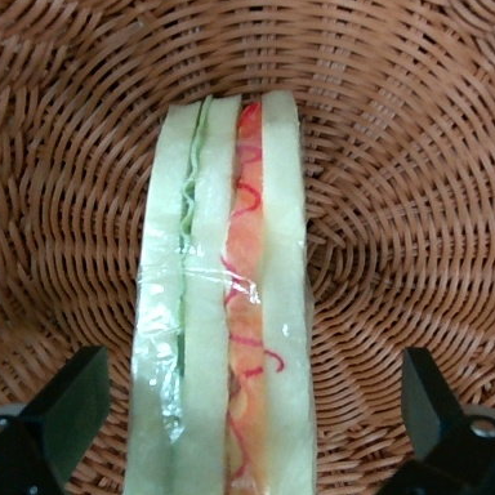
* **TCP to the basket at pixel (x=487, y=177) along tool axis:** 0.042 m
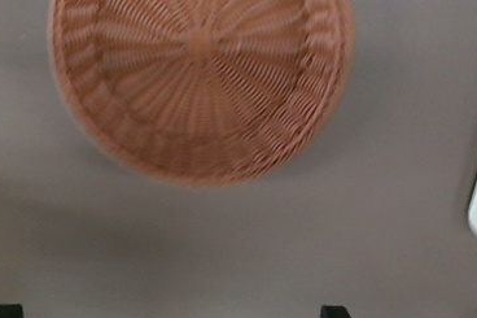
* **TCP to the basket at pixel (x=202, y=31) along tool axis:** 0.381 m
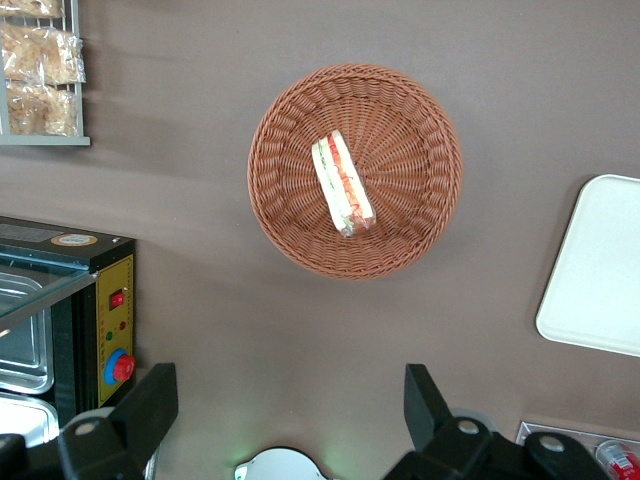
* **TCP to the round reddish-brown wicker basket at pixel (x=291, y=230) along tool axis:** 0.432 m
